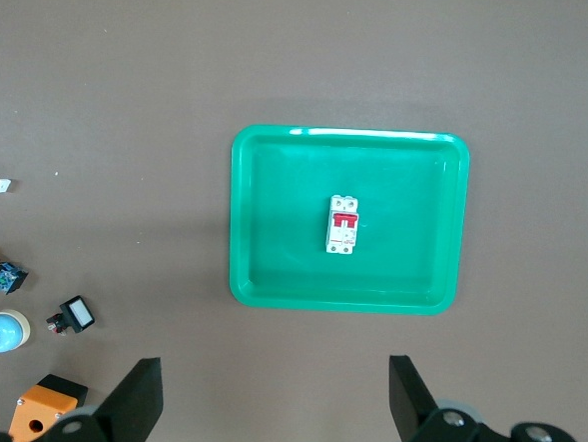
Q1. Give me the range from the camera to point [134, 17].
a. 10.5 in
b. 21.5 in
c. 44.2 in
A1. b. 21.5 in

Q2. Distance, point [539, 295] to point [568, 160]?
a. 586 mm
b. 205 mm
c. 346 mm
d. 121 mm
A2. b. 205 mm

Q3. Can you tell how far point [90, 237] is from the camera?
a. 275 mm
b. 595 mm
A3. b. 595 mm

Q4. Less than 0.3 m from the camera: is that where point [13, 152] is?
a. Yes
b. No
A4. b. No

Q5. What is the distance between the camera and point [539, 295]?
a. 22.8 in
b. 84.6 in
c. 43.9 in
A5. a. 22.8 in

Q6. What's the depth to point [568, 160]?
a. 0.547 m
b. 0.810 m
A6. a. 0.547 m

